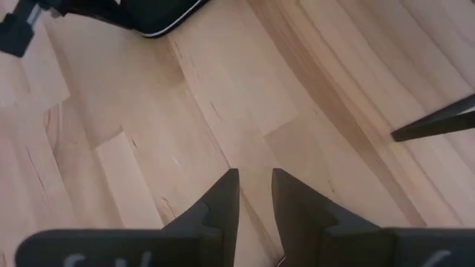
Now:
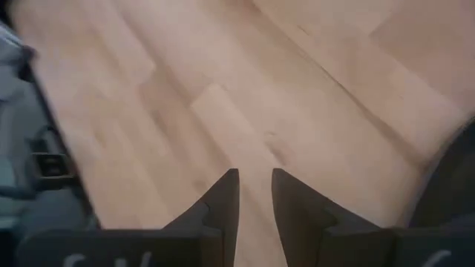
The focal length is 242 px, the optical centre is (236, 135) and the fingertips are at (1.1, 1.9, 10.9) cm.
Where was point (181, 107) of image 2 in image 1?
[86, 147]
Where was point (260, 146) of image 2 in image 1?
[151, 207]
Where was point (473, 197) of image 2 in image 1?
out of view
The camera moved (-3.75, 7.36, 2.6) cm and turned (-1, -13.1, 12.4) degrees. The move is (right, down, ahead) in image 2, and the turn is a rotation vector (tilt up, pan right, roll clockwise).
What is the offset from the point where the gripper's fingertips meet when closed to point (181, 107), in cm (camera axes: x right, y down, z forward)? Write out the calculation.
Match in image 1: (86, 147)
Lens distortion: small
Without the rotation = (86, 147) rotated by (1, 13.1, -12.4) degrees = (159, 165)
Disparity in y = 165 - 107 = 58 px
Pixels from centre = 165 - 135 = 30 px
Depth = (focal length · move down - pixels from centre · move ahead) / disparity = (242 · 7.36 - 30 · 2.6) / 58 = (1781.12 - 78) / 58 = 1703.12 / 58 = 29.4 cm
Right of the camera = (x - centre x) · depth / focal length = (181 - 236) · 29.4 / 242 = -6.7 cm
Down from the camera = (y - centre y) · depth / focal length = (107 - 135) · 29.4 / 242 = -3.4 cm
From the fingertips = (right, down, depth) - fingertips = (-6.7, -3.4, 29.4) - (1.1, 1.9, 10.9) = (-7.8, -5.3, 18.5) cm
Would closing now pinch that exact spot? no
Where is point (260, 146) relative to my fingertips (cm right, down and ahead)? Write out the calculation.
Match in image 1: (151, 207)
Lens distortion: small
Without the rotation = (151, 207) rotated by (1, 13.1, -12.4) degrees = (225, 209)
Disparity in y = 209 - 146 = 63 px
Pixels from centre = 209 - 135 = 74 px
Depth = (focal length · move down - pixels from centre · move ahead) / disparity = (242 · 7.36 - 74 · 2.6) / 63 = (1781.12 - 192.4) / 63 = 1588.72 / 63 = 25.2 cm
Right of the camera = (x - centre x) · depth / focal length = (260 - 236) · 25.2 / 242 = 2.5 cm
Down from the camera = (y - centre y) · depth / focal length = (146 - 135) · 25.2 / 242 = 1.1 cm
From the fingertips = (right, down, depth) - fingertips = (2.5, 1.1, 25.2) - (1.1, 1.9, 10.9) = (1.4, -0.8, 14.3) cm
Would closing now pinch that exact spot? no
